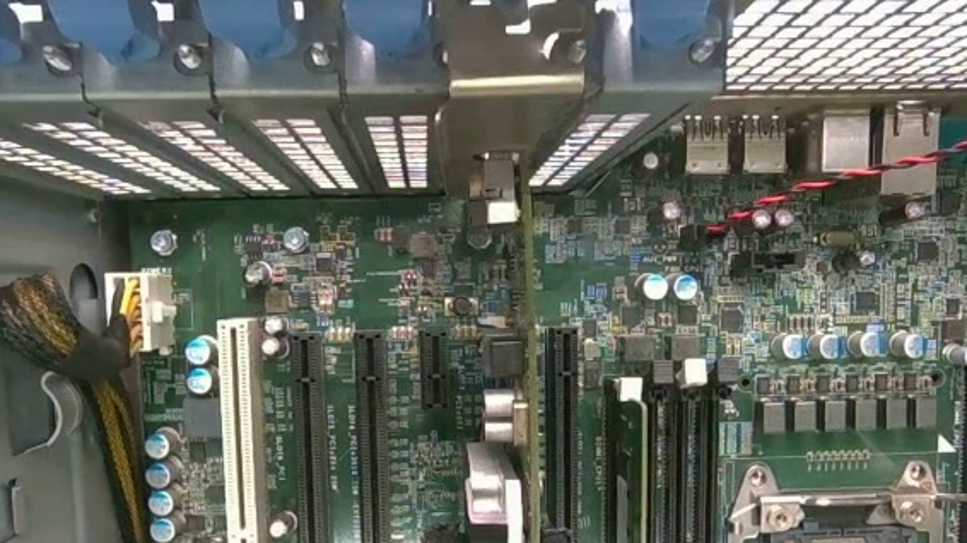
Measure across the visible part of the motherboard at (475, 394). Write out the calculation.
Actual size: about 27.6 cm
Endpoints: (142, 374), (964, 425)
Size in pixels = sqrt((964 - 142)^2 + (425 - 374)^2) = 824 px
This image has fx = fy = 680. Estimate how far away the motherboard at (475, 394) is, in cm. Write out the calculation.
Depth = focal length * actual size / size in pixels = 680 * 27.6 / 824 = 22.8 cm
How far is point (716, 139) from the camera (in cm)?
20.1
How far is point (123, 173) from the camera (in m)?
0.166
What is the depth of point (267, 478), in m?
0.219
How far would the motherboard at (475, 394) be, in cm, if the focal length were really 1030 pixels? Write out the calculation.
Depth = focal length * actual size / size in pixels = 1030 * 27.6 / 824 = 34.5 cm
